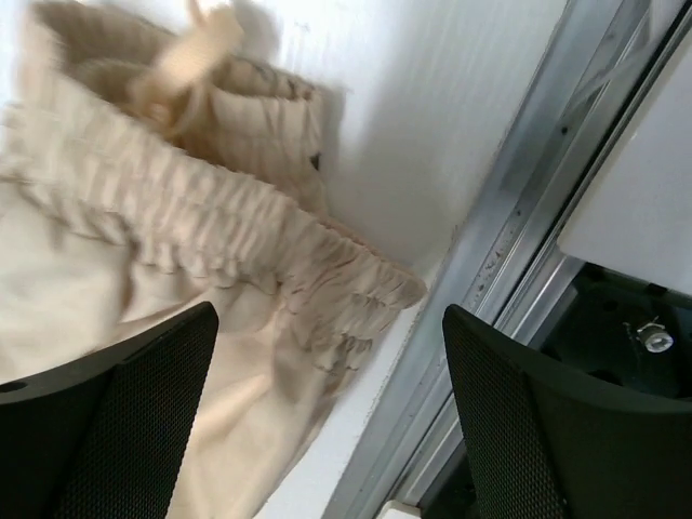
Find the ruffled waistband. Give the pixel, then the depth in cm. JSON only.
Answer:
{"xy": [325, 271], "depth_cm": 16.0}

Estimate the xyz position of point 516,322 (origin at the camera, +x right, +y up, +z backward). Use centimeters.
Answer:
(8.2, -2.7, -20.4)

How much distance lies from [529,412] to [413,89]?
120 millimetres

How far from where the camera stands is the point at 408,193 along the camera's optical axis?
0.175 m

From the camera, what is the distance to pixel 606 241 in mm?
168

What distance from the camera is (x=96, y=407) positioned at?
0.258ft

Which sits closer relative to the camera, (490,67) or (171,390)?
(171,390)

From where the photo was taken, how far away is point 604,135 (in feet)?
0.552

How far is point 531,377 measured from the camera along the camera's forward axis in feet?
0.273

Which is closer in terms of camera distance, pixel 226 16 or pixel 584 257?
pixel 226 16

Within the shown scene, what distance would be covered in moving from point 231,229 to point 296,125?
1.78 inches

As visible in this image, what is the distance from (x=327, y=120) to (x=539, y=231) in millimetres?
108

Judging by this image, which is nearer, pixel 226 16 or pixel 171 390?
pixel 171 390

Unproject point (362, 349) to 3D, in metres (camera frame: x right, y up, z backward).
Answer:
(0.007, -0.035, -0.177)

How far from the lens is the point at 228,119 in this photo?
0.152m

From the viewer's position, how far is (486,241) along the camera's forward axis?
19.8 cm

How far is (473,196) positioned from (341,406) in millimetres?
141

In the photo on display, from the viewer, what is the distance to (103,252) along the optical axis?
5.79 inches
